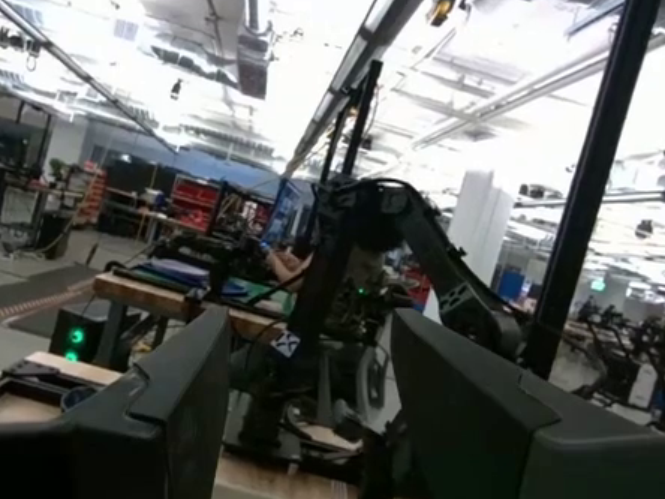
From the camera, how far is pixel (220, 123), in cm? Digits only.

549.1

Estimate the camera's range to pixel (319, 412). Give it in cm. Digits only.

71.2

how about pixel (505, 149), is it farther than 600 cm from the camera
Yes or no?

No

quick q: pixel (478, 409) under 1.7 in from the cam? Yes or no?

No

